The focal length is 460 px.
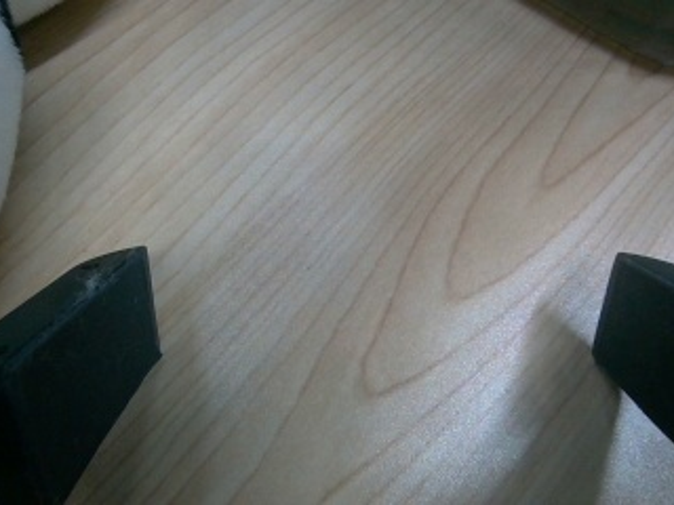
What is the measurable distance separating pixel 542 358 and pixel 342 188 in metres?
0.059

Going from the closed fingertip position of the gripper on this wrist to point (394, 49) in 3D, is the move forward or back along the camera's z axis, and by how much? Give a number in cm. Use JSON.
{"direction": "forward", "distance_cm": 1.9}

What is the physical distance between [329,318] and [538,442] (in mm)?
48

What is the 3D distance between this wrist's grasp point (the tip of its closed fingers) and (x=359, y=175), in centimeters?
2.7

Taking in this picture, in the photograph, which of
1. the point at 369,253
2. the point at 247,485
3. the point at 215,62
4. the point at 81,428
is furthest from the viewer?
the point at 215,62

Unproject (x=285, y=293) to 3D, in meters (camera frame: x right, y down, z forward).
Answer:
(-0.011, 0.009, 0.101)

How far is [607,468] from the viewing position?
87mm

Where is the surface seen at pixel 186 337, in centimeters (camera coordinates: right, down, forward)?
(-3.2, 1.8, 9.7)

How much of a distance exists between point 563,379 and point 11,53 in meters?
0.122

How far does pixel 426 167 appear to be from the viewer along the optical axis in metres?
0.115

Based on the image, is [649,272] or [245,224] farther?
[245,224]

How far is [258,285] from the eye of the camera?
0.102 metres

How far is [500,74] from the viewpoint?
0.129 meters

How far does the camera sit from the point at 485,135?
120 millimetres

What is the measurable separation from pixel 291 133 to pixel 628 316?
0.280ft

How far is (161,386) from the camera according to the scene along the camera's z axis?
3.63 inches

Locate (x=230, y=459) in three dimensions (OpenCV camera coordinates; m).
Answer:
(-0.020, 0.040, 0.087)

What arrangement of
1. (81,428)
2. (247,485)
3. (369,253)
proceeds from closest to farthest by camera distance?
(81,428) < (247,485) < (369,253)

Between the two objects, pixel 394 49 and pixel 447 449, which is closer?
pixel 447 449

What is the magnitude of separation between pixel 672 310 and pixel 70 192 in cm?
12.6

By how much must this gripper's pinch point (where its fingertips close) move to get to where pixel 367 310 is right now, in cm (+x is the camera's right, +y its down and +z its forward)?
(-0.2, 0.5, -1.4)

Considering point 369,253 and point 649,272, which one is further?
point 369,253

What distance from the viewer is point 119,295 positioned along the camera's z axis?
75 mm

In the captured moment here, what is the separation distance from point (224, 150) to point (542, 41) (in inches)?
3.87

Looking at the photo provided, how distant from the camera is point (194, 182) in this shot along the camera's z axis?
0.370 ft

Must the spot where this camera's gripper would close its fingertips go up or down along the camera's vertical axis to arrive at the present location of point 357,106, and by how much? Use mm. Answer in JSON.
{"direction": "up", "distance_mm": 47}

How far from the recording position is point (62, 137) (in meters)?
0.118
